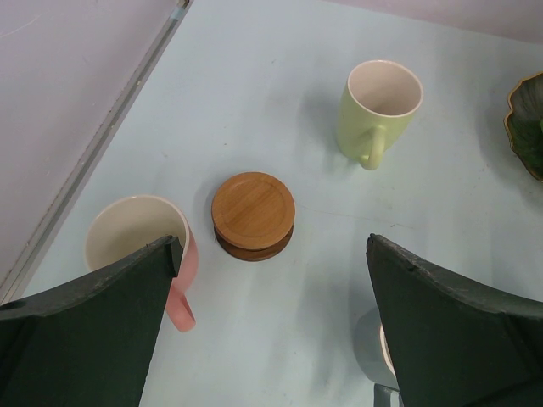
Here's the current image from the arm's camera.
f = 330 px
**Question:** From the camera's view, the pink mug at (132,222) is on which side of the yellow-green mug at (382,99): right or left?
**Answer:** left

**Question:** Turned a quarter turn clockwise, would the yellow-green mug at (382,99) sit above the pink mug at (132,222) in the picture?
**Answer:** no

